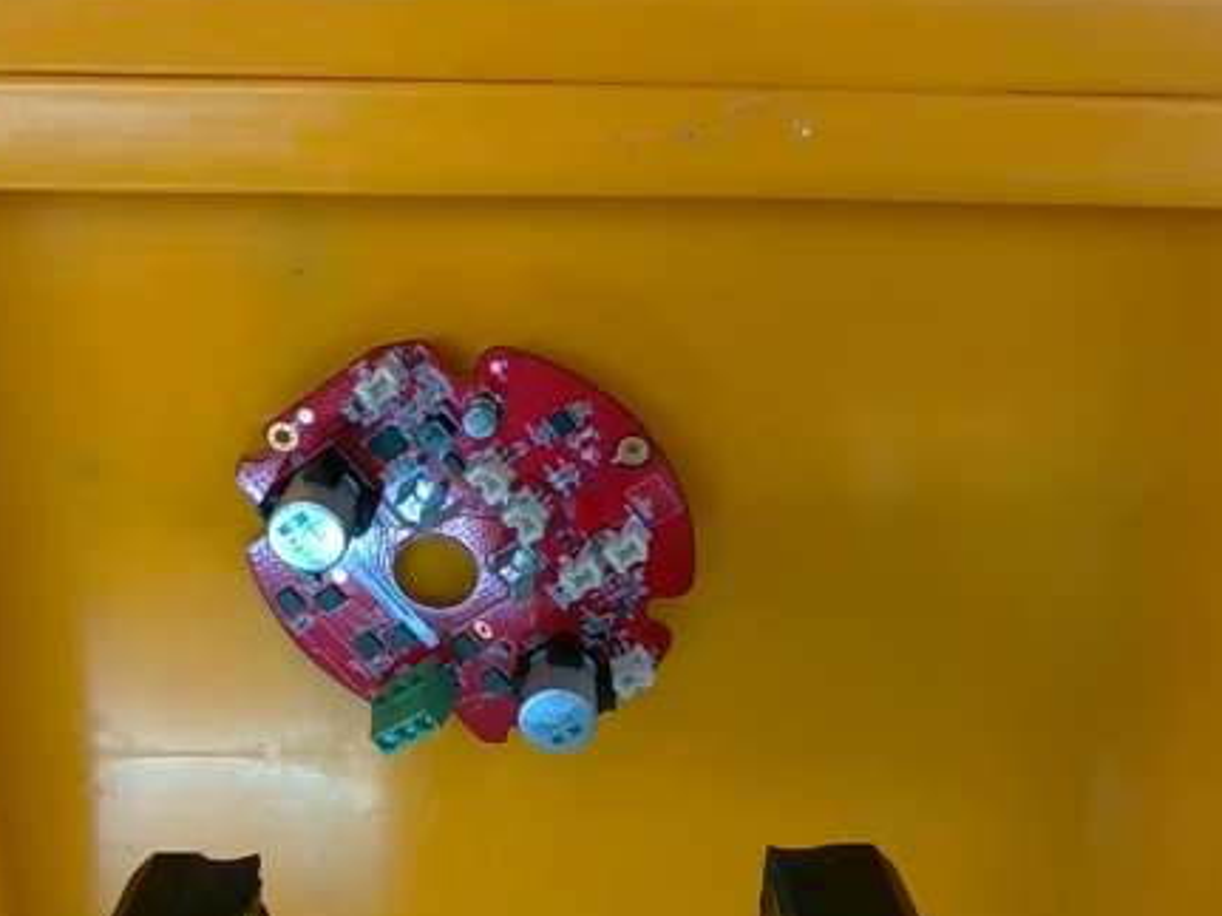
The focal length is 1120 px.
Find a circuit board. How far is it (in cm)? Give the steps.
Location: (463, 540)
Edges: (335, 375), (612, 708)
Apparent span = √((612 - 335)² + (708 - 375)²) = 433 px
Actual span ≈ 9.0 cm
Distance from the camera = focal length · actual span / apparent span = 1120 · 9.0 / 433 = 23.3 cm
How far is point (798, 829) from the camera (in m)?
0.265
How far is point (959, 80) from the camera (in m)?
0.149
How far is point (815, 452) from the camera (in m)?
0.234
